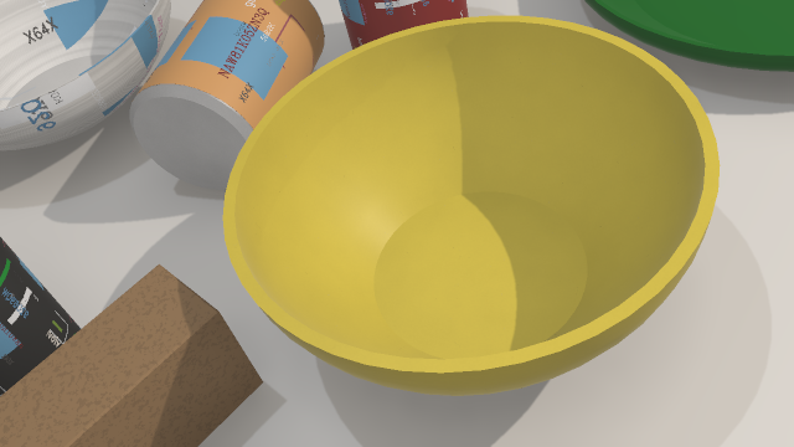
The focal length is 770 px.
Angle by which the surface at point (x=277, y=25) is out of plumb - 39 degrees
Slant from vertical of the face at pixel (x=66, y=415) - 90 degrees
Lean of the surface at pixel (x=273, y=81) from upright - 18 degrees
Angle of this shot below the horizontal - 47 degrees
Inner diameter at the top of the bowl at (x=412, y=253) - 18 centimetres
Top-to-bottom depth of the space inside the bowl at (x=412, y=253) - 7 centimetres
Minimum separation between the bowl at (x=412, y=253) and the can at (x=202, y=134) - 4 centimetres
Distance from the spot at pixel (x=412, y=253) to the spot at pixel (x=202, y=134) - 12 centimetres
